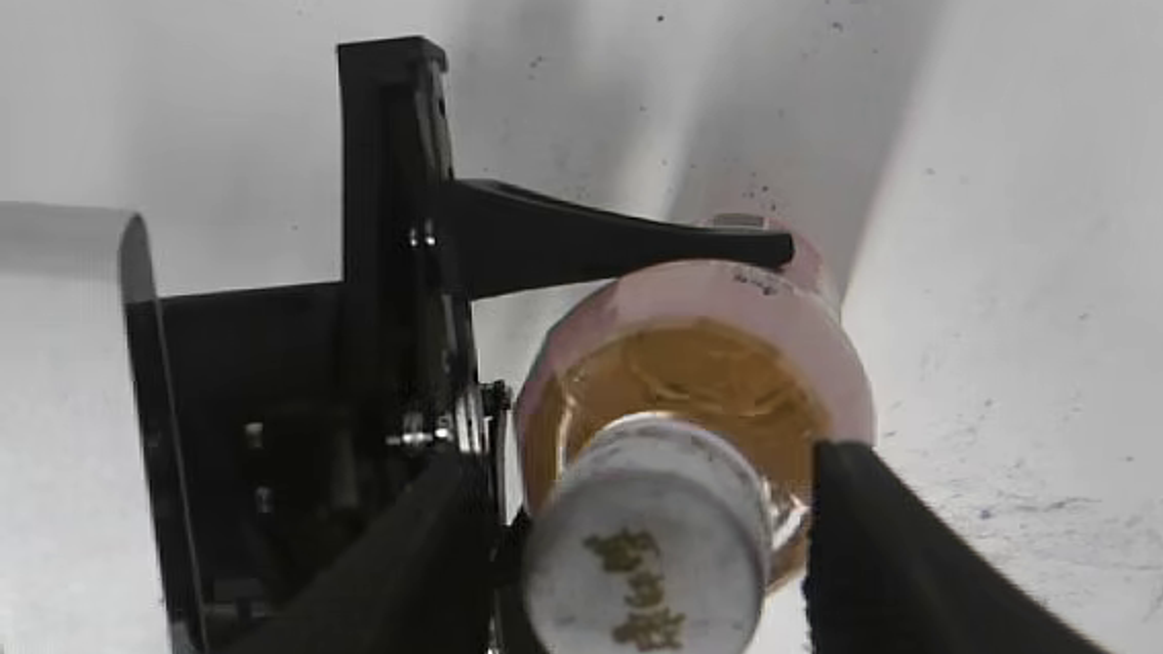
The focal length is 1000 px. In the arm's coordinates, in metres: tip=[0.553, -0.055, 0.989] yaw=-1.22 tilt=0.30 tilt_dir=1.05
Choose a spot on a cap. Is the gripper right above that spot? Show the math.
Cap: at (647, 566)
Going straight down, the gripper lands at: (652, 521)
Error right in the picture ≈ 0.001 m
Error up in the picture ≈ -0.003 m
Picture right, in the arm's axes = (cos(yaw), sin(yaw)) = (cos(-1.22), sin(-1.22)) = (0.344, -0.939)
Picture up, in the arm's axes = (-sin(yaw), cos(yaw)) = (0.939, 0.344)
Move = error right × picture right + error up × picture up = 0.001 × (0.344, -0.939) + (-0.003) × (0.939, 0.344) = (-0.002, -0.002) m
New position = tip + move = (0.553, -0.055) + (-0.002, -0.002) = (0.551, -0.057) m
Length of the move = √((-0.002)² + (-0.002)²) = 0.003 m
Lined up (within 0.02 m)? 0.003 < 0.02, so yes
